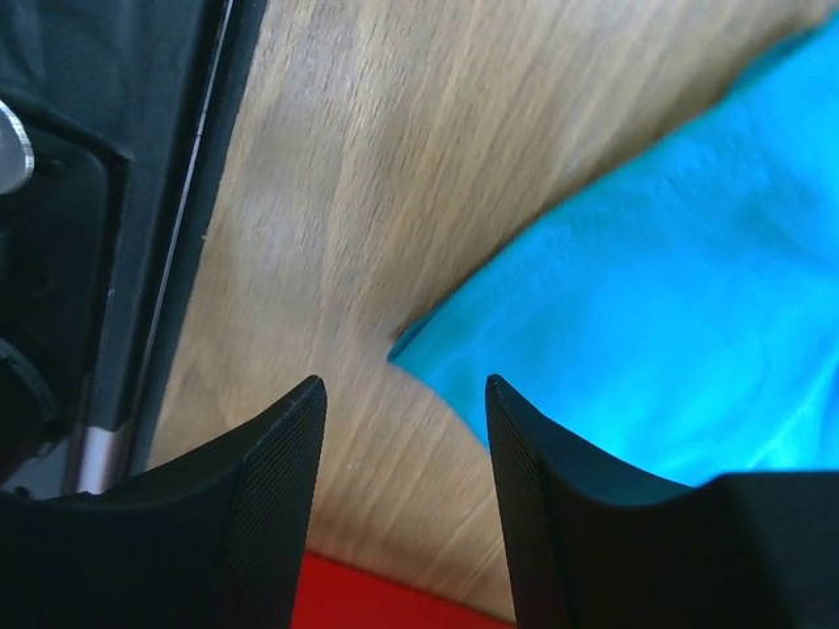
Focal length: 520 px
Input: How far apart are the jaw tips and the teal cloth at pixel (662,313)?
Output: Approx. 8.1cm
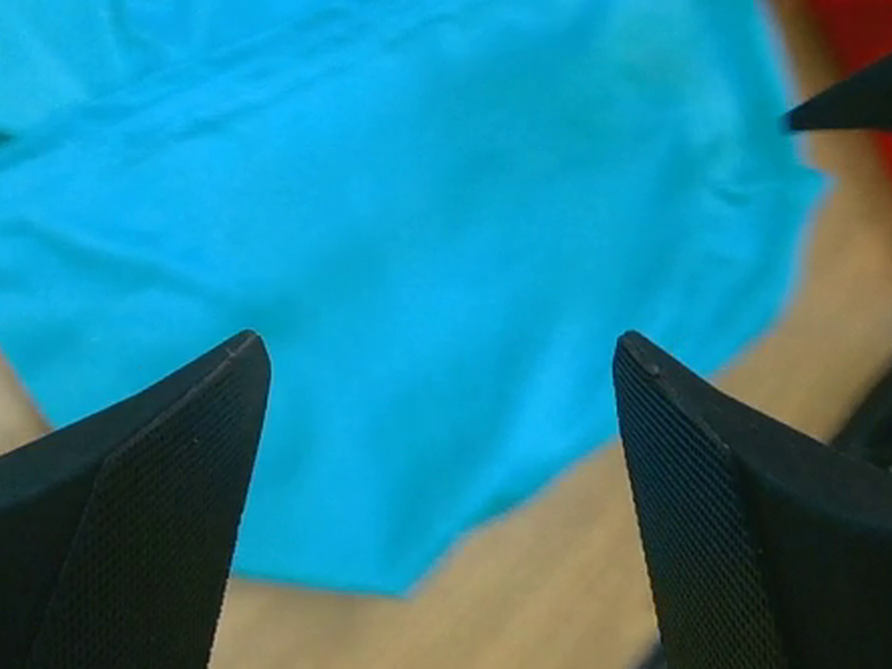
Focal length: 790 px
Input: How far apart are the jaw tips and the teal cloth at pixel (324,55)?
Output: Approx. 21.5cm
